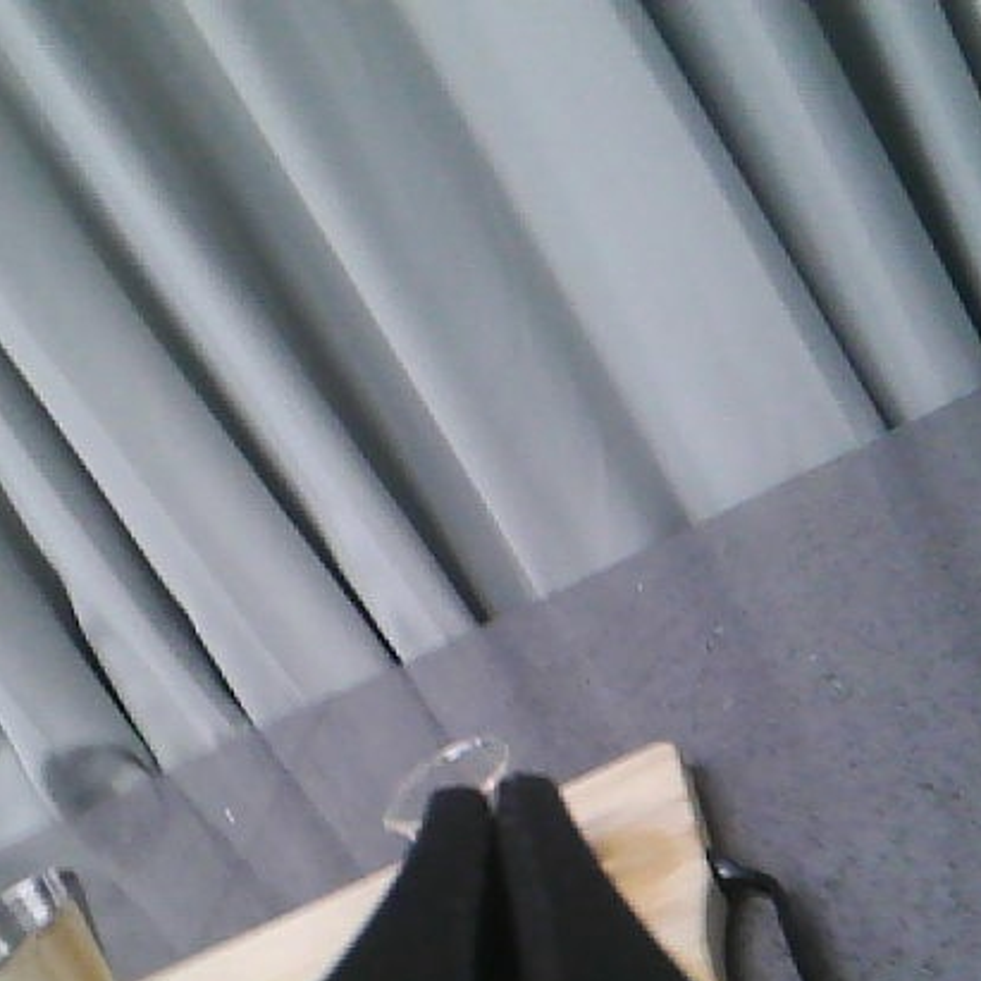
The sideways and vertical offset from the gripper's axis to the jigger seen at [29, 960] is 0.136m left and 0.162m down.
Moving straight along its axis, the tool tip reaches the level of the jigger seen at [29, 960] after 0.182m.
